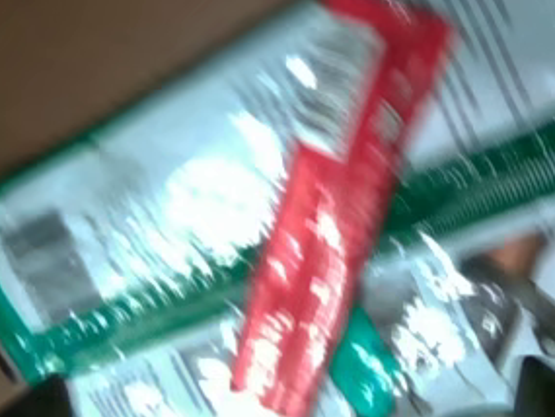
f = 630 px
Q: By what amount is the spot at x=2, y=326 deeper than the spot at x=491, y=203?
A: 0.080 m.
Q: Where along the depth axis is the red strip at pixel x=326, y=230, counting from the camera?
A: 0.179 m.
Q: Between the spot at x=176, y=12 and the red strip at pixel x=326, y=230, how far is it?
A: 0.077 m.
Q: Please tell me the depth of the spot at x=176, y=12 as seen from the camera.
A: 0.182 m.
Q: In this picture, how far from the camera is the spot at x=203, y=127?
A: 0.189 m.
Q: Find the depth of the spot at x=460, y=88.
A: 0.160 m.
Q: If I'm looking through this camera, how far away is the spot at x=98, y=76?
A: 0.199 m.
